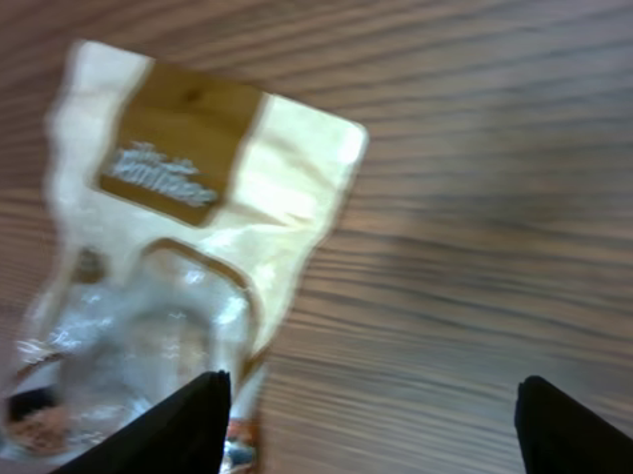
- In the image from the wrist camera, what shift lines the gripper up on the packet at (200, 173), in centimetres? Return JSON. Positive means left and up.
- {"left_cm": 7.9, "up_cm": 1.8}
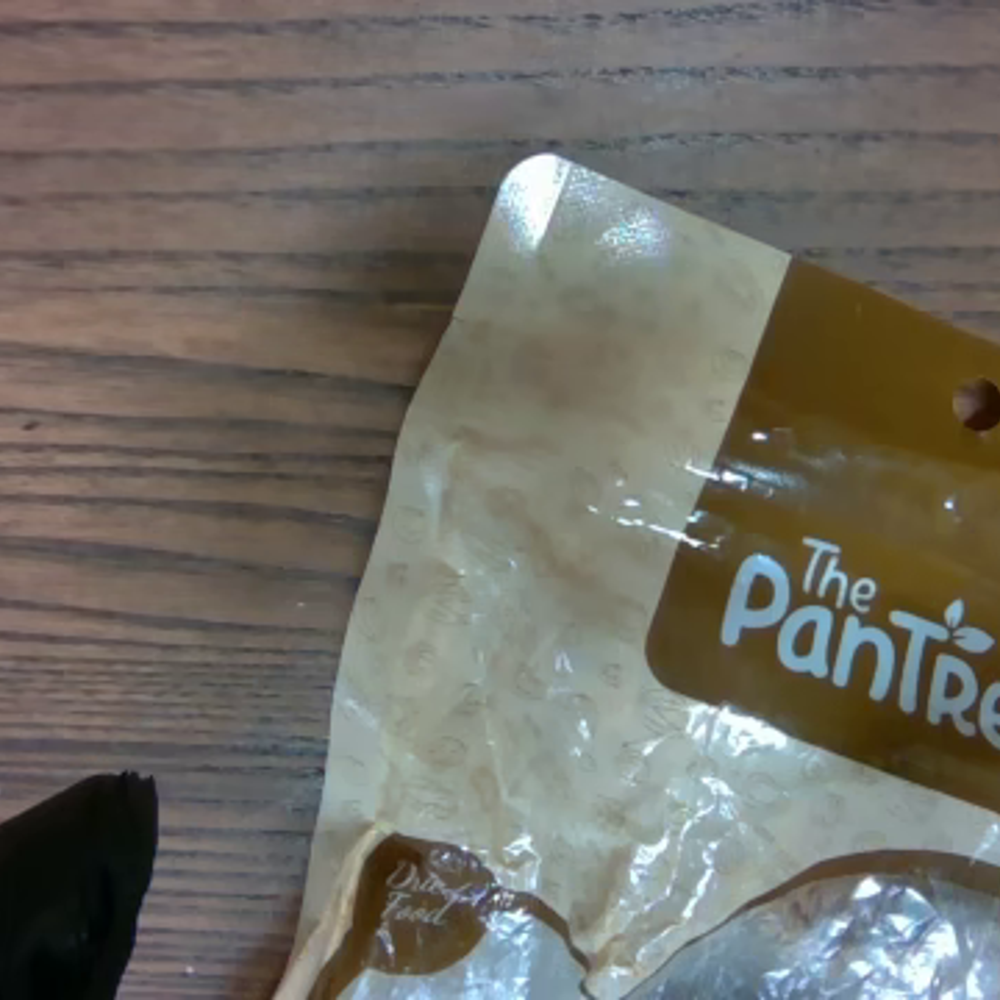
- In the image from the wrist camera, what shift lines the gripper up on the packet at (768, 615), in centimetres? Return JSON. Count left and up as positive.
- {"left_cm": -2.5, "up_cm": 0.4}
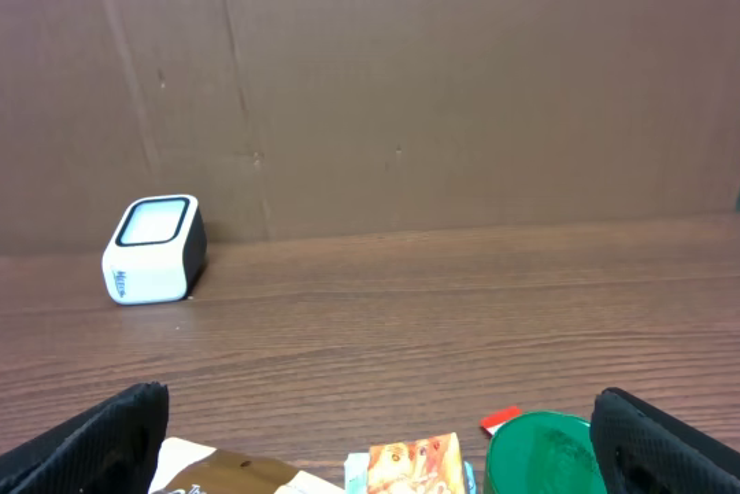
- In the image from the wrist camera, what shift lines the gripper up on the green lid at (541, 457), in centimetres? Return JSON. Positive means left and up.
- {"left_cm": -7.1, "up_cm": -9.5}
